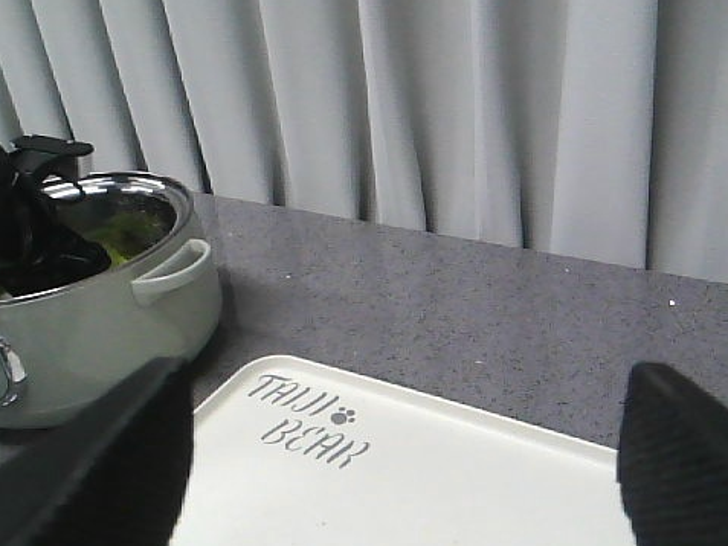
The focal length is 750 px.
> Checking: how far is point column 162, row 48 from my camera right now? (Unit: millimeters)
Approximately 962 millimeters.
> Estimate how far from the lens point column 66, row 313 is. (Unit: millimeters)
Roughly 583 millimeters.
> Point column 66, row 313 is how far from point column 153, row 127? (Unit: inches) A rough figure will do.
Approximately 20 inches.
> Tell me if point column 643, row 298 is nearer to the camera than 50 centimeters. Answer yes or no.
No
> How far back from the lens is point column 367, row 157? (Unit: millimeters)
Approximately 893 millimeters.
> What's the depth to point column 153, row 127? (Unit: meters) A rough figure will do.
Its depth is about 1.03 meters.
